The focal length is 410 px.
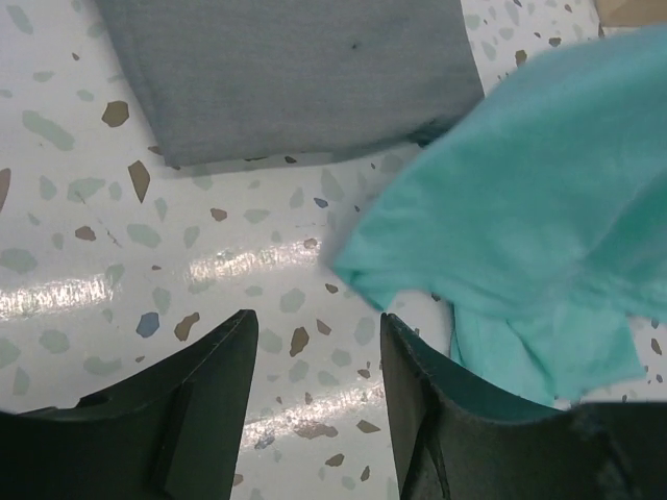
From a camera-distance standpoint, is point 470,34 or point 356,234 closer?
point 356,234

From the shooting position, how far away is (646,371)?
397 millimetres

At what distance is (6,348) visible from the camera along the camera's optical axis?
0.720 feet

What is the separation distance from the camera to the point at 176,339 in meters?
0.251

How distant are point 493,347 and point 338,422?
0.145m

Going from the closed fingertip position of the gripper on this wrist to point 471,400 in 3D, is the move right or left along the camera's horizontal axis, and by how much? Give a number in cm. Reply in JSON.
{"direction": "right", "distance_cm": 3.2}

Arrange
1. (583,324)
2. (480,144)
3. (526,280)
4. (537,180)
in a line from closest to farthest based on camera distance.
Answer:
1. (480,144)
2. (537,180)
3. (526,280)
4. (583,324)

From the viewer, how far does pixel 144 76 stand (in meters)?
0.241

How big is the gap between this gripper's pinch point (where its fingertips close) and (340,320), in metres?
0.145

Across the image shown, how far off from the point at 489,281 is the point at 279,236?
0.164m

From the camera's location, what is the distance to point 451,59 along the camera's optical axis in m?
0.340

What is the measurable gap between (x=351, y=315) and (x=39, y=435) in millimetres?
256

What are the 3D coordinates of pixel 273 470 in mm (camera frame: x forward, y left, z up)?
(260, 43, -140)

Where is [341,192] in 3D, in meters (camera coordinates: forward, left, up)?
(0.306, -0.001, 0.046)

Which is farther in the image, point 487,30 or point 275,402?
point 487,30

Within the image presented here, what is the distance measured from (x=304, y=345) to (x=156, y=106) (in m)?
0.178

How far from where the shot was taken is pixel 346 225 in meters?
0.303

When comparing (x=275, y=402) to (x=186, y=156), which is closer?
(x=186, y=156)

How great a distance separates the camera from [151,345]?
0.245m

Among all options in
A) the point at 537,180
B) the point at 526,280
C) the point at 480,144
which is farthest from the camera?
the point at 526,280

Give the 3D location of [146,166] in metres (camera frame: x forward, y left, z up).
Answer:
(0.259, 0.124, 0.056)

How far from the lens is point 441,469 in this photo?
0.217 ft

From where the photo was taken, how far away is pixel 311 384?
0.907 ft

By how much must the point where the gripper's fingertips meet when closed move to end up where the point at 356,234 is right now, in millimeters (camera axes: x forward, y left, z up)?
(120, -19, 37)

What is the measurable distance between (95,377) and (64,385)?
0.016 meters

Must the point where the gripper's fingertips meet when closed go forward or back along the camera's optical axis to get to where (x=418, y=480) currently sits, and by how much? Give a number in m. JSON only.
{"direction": "back", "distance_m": 0.065}

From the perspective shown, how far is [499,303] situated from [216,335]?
27.0cm
